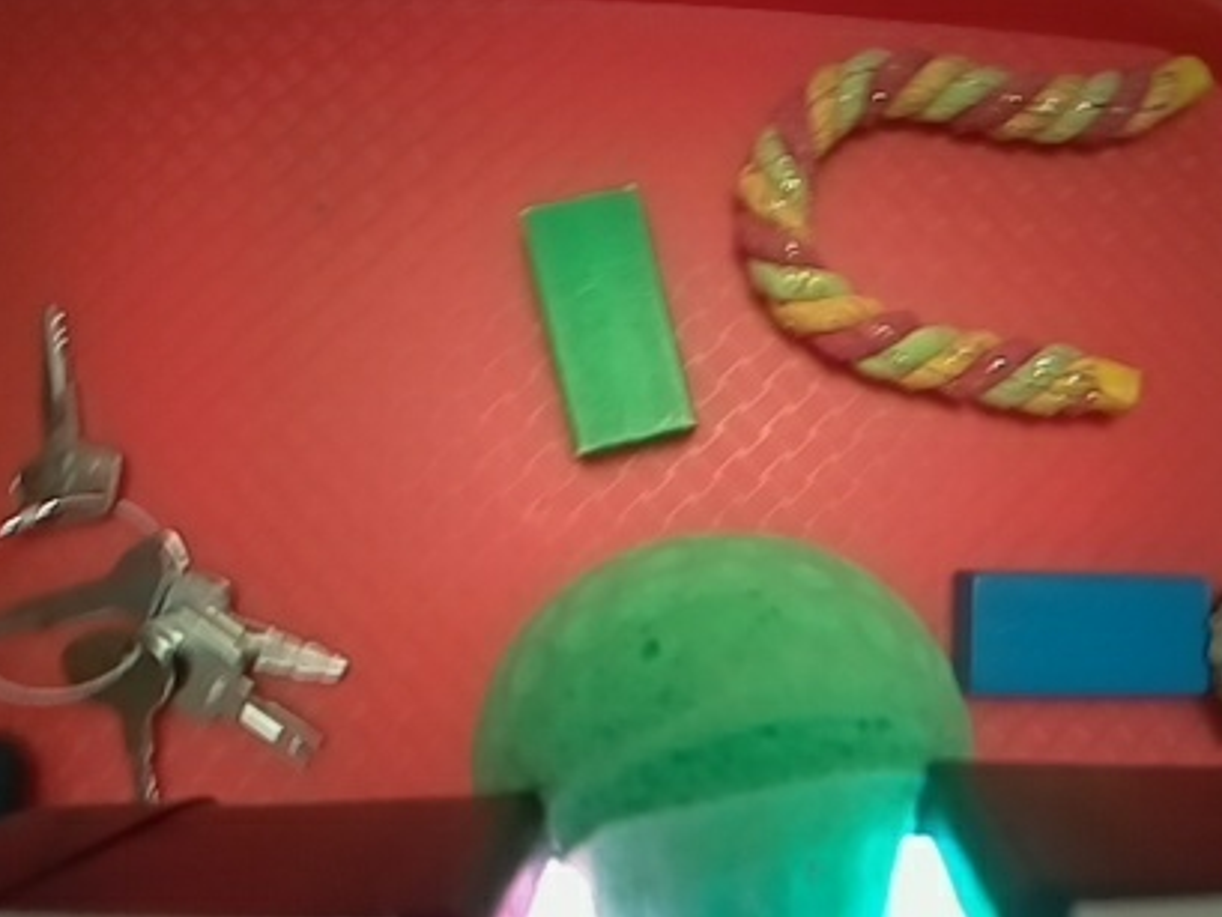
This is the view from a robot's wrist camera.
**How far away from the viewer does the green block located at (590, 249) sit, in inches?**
9.7 inches.

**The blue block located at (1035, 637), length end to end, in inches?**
2.5 inches.

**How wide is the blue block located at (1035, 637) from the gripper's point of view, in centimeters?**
3.0 centimeters.

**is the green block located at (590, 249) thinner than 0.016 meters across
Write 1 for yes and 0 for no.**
0

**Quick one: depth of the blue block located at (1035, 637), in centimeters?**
24.2 centimeters.

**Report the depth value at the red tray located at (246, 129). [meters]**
0.253 meters.

